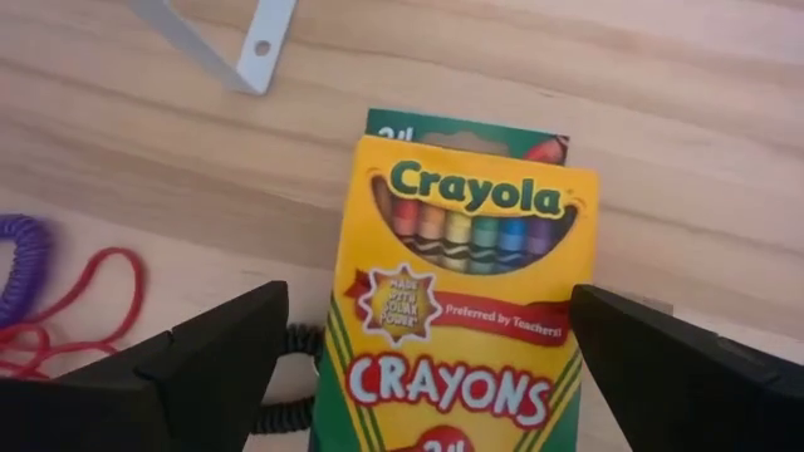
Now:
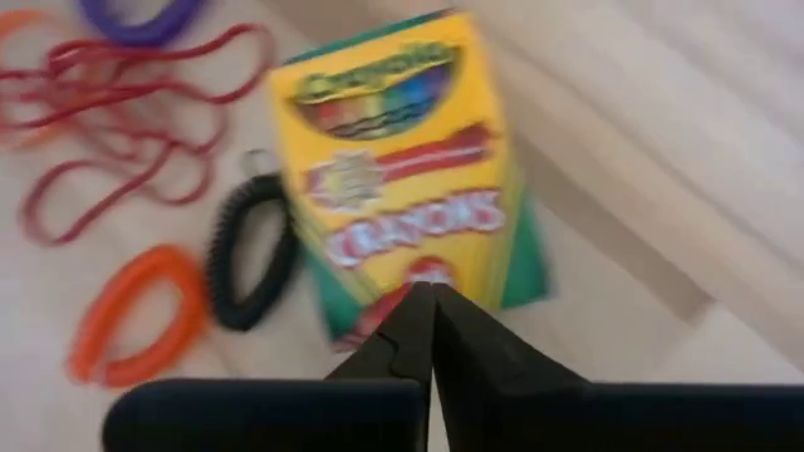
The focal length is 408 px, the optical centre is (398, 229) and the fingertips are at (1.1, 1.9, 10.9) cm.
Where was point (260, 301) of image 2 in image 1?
out of view
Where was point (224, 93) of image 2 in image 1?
[108, 334]
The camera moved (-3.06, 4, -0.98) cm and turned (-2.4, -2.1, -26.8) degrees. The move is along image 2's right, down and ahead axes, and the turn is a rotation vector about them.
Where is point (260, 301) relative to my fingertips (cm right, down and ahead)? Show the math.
Same point in image 1: out of view, so can't triangulate
Depth by eye ≈ 15.4 cm
Right of the camera = (x - centre x) · depth / focal length = (260 - 398) · 15.4 / 408 = -5.2 cm
Down from the camera = (y - centre y) · depth / focal length = (301 - 229) · 15.4 / 408 = 2.7 cm
Offset = (right, down, depth) - fingertips = (-5.2, 2.7, 15.4) - (1.1, 1.9, 10.9) = (-6.3, 0.8, 4.5) cm
Between the fingers? no
